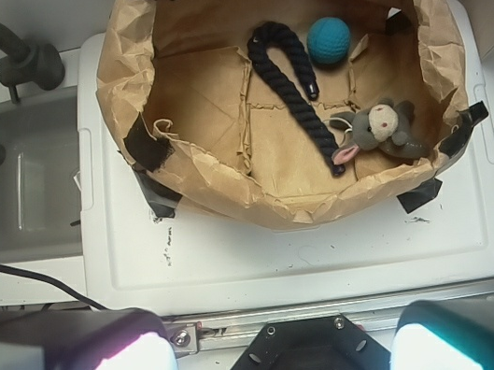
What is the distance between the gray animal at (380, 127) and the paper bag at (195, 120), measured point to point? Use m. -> around 0.169 m
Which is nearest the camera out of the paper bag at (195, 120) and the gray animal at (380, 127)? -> the gray animal
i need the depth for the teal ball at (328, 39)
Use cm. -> around 27.1 cm
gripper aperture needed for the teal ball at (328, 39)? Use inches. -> around 1.5 in
